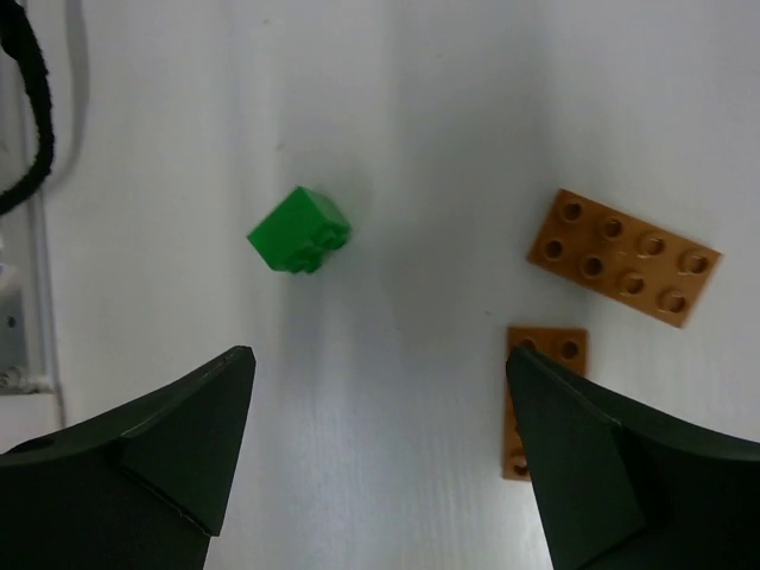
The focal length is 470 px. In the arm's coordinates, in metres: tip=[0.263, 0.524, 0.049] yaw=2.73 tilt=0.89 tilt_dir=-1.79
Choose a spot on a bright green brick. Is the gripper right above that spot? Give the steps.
Bright green brick: at (304, 228)
Spot straight below the gripper: (412, 341)
Gap right in the image ~ -0.037 m
Gap up in the image ~ 0.046 m
Image right, in the arm's axes = (cos(yaw), sin(yaw)) = (cos(2.73), sin(2.73)) = (-0.916, 0.400)
Image up, in the arm's axes = (-sin(yaw), cos(yaw)) = (-0.400, -0.916)
Move = gap right * image right + gap up * image up = -0.037 * (-0.916, 0.400) + 0.046 * (-0.400, -0.916) = (0.015, -0.057) m
Target = tip + move = (0.263, 0.524) + (0.015, -0.057) = (0.278, 0.467) m
Distance to move = sqrt(0.015**2 + (-0.057)**2) = 0.059 m
Lined up (within 0.02 m)? 0.059 >= 0.02, so no
